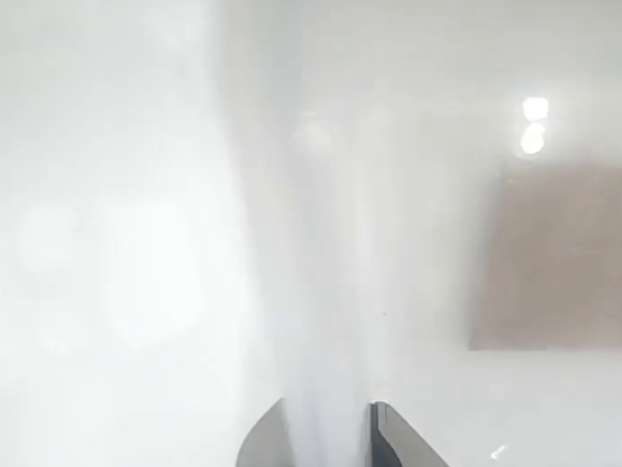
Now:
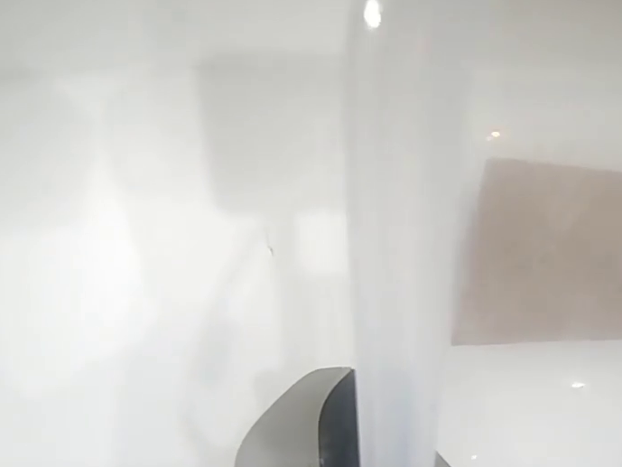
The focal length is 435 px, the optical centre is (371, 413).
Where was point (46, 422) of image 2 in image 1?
[215, 285]
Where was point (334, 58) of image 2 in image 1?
out of view
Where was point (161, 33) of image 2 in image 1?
out of view
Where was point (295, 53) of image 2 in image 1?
out of view
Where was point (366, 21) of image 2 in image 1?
out of view
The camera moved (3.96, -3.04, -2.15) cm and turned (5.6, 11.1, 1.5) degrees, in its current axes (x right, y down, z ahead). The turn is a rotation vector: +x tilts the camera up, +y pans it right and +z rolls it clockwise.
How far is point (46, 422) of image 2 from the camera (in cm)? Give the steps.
Same point in image 1: (215, 285)
Lens distortion: too large to triangulate
Depth by eye: about 15.4 cm
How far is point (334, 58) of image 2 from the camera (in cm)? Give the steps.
Same point in image 1: out of view, so can't triangulate
Depth by eye: about 12.5 cm
